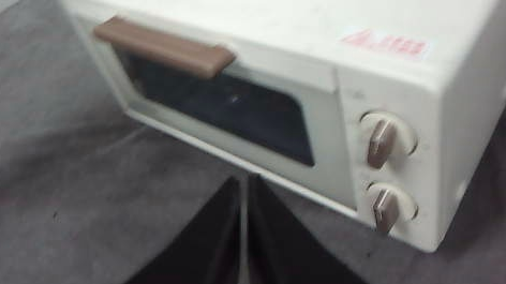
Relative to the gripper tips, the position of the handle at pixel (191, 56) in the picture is higher.
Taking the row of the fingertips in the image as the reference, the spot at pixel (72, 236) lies below it.
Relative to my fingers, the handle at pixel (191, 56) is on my left.
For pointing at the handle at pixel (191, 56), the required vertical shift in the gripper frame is down.
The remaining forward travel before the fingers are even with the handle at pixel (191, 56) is 22 centimetres.
